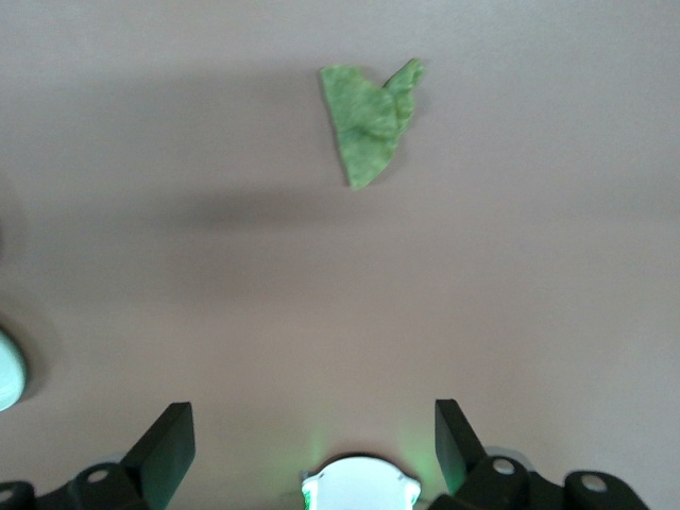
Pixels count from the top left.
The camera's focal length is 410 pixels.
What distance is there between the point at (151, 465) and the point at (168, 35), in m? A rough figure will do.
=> 0.37 meters.
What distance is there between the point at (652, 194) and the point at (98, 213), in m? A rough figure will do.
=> 0.59 meters.
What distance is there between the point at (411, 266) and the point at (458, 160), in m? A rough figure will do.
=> 0.13 meters.
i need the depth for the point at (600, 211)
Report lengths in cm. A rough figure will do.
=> 42 centimeters.
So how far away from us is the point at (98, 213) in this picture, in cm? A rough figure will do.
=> 46 centimeters.
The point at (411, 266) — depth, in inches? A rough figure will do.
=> 18 inches.
